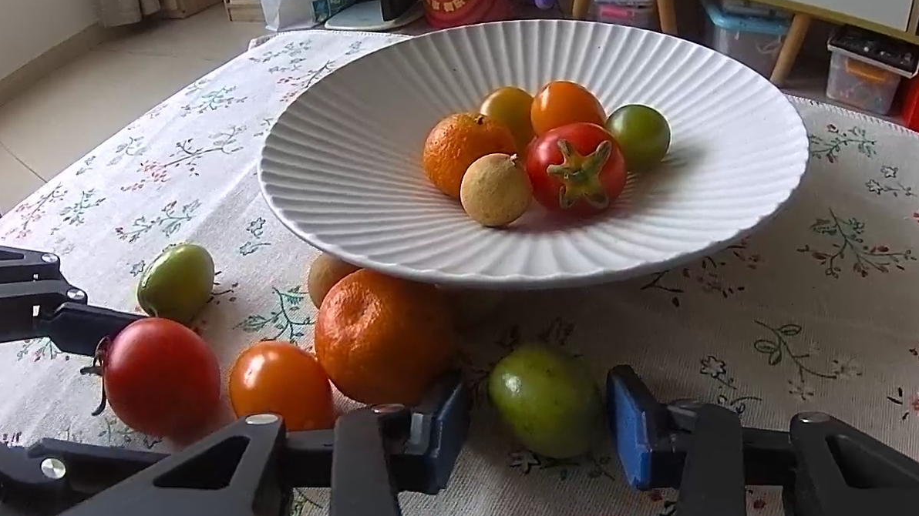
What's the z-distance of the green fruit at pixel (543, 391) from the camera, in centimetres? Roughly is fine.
It's roughly 14 centimetres from the lens.
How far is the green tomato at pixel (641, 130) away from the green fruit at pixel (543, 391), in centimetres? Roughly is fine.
Straight line: 11 centimetres.
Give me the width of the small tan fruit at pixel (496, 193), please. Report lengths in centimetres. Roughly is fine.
roughly 2 centimetres
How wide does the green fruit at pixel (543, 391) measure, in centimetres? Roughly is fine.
I'd say 3 centimetres.
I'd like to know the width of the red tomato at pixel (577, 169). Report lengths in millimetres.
That'd be about 33 millimetres.
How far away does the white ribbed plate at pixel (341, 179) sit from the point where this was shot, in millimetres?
Estimated at 199 millimetres.
